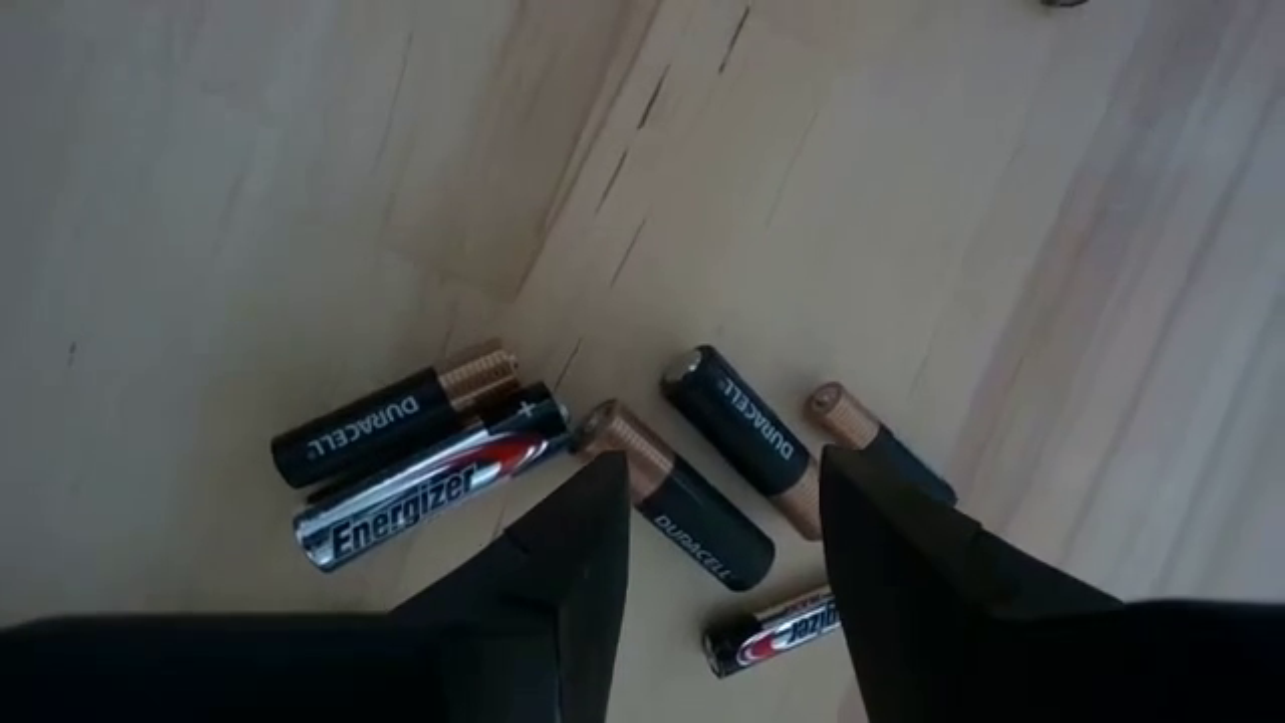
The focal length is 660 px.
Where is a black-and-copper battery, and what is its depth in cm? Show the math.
Location: (679, 503)
Opposite edges: (652, 521), (697, 473)
Size in the image = √((697 - 652)² + (521 - 473)²) = 66 px
True size ≈ 1.3 cm
Depth = focal length · true size / size in the image = 660 · 1.3 / 66 = 13.0 cm
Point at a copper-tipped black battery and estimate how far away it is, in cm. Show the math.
Location: (707, 390)
Opposite edges: (732, 465), (778, 420)
Size in the image = √((778 - 732)² + (465 - 420)²) = 64 px
True size ≈ 1.3 cm
Depth = focal length · true size / size in the image = 660 · 1.3 / 64 = 13.4 cm
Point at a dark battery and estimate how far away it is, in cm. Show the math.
Location: (515, 432)
Opposite edges: (304, 548), (564, 408)
Size in the image = √((564 - 304)² + (548 - 408)²) = 295 px
True size ≈ 5.0 cm
Depth = focal length · true size / size in the image = 660 · 5.0 / 295 = 11.2 cm
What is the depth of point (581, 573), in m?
0.07
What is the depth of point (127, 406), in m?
0.11
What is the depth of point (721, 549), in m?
0.13
